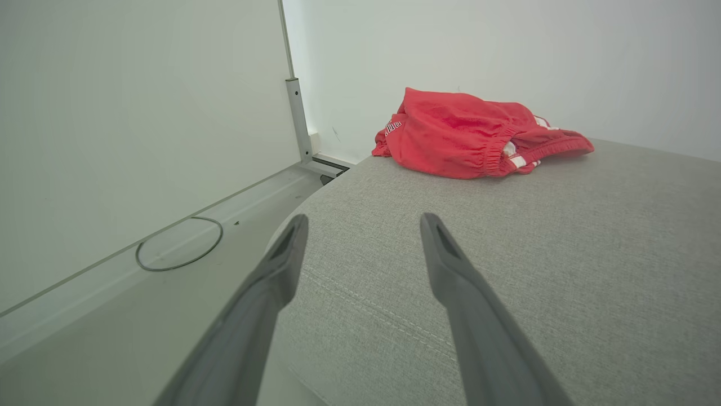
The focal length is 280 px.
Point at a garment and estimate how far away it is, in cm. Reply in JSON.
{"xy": [454, 136], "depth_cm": 34.1}
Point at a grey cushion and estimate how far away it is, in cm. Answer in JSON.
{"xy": [587, 235], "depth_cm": 25.9}
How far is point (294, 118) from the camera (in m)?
1.04
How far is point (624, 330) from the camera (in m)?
0.20
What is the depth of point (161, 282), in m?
0.75
